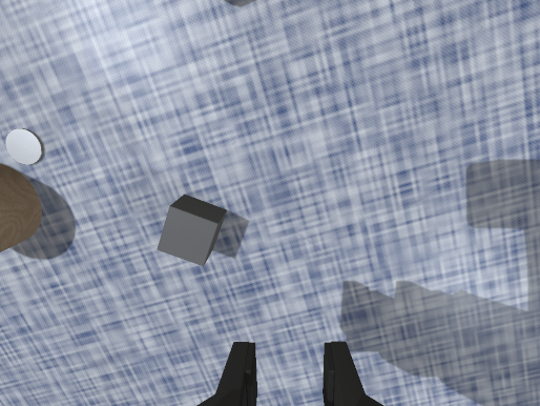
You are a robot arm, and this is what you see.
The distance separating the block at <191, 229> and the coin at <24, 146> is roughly 117 mm.
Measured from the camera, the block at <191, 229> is 198 mm away.
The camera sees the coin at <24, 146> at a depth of 219 mm.
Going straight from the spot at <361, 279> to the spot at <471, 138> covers 109 mm.
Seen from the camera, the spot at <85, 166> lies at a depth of 222 mm.
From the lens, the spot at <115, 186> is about 224 mm away.
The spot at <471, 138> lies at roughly 203 mm from the camera.
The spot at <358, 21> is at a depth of 192 mm.
